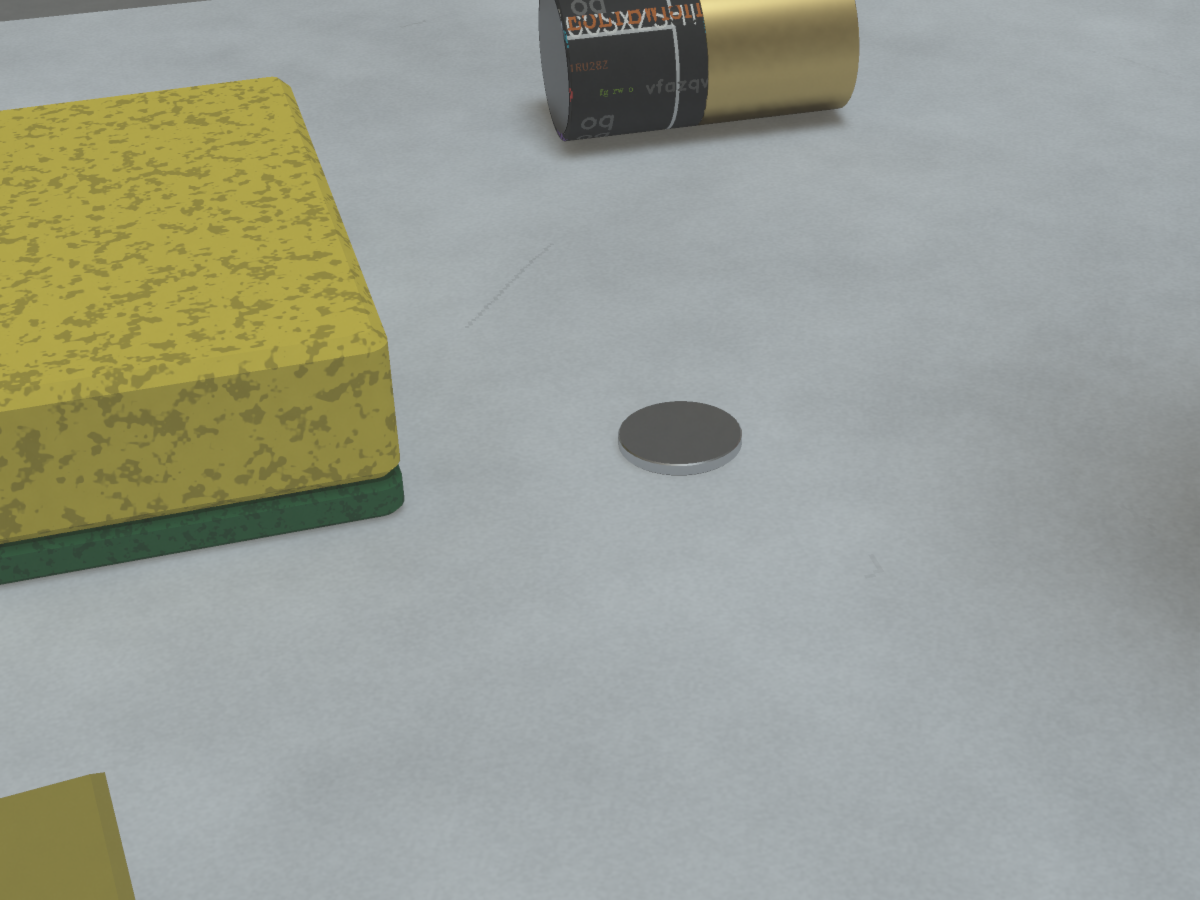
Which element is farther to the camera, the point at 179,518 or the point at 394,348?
the point at 394,348

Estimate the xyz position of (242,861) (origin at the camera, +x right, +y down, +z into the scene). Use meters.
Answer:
(-0.040, 0.046, 0.205)

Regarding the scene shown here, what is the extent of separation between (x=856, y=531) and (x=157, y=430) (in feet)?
0.32

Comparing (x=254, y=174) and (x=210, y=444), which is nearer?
(x=210, y=444)

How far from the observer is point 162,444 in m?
0.25

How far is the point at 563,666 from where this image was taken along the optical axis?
23.2 cm

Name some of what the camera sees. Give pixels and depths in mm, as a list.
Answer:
- coin [680, 438]: 275 mm

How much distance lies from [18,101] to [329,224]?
167 millimetres

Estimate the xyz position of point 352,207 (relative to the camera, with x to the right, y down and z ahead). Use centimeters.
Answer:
(-4.9, -4.8, 35.7)

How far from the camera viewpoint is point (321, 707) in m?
0.23

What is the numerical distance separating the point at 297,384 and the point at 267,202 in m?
0.05

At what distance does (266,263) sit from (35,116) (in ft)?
0.27

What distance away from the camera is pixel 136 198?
290 mm

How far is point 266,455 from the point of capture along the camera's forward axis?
0.25 meters

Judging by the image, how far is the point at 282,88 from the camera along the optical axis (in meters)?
0.33

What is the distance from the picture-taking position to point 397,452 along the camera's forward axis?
25.9 cm

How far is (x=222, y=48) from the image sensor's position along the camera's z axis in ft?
1.44
